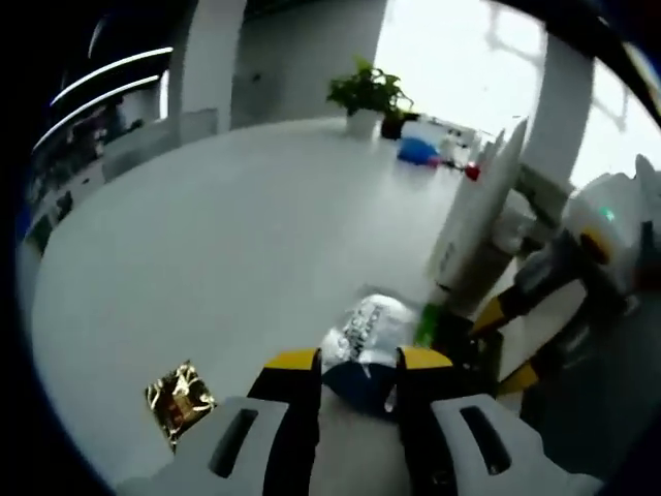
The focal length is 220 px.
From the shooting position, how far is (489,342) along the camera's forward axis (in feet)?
0.56

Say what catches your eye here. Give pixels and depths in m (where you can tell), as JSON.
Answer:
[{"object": "white table", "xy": [226, 218], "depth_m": 0.275}, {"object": "sachet", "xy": [362, 330], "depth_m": 0.175}, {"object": "gold foil packet", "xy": [181, 402]}, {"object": "potted plant", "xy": [364, 93], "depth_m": 0.740}, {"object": "tall white tube", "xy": [475, 228], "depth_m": 0.138}]

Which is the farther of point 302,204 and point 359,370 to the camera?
point 302,204

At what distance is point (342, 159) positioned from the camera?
532mm

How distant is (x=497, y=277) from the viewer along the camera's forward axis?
0.531 ft

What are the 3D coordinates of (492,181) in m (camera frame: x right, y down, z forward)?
(0.090, -0.047, 0.115)

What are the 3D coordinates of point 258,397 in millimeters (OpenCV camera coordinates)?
(-33, 50, 60)

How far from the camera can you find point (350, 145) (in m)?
0.68

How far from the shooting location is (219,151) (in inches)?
21.62

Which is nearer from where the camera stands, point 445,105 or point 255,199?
point 255,199

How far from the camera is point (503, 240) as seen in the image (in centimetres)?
14.3

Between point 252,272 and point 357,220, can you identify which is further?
point 357,220

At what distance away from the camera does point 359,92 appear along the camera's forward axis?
29.24 inches

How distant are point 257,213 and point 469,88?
228.8cm

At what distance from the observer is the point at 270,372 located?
0.08m

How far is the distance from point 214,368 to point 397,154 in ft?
2.42

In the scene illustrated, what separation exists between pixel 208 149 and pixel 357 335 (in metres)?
0.77

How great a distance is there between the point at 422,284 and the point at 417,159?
49.5 cm
